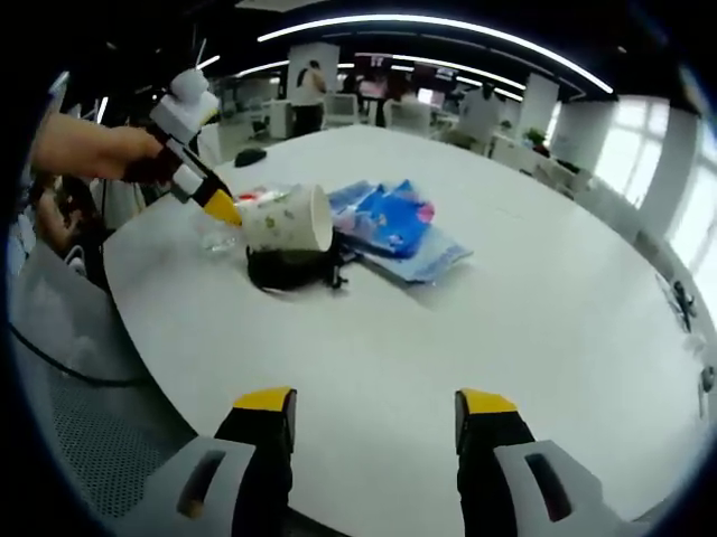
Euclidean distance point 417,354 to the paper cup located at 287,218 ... 17.0 centimeters
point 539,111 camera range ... 327.6 centimeters
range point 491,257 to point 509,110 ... 593.8 centimeters
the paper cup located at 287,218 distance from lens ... 20.6 centimeters
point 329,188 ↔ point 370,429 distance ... 38.7 centimeters
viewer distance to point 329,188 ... 40.9 centimeters
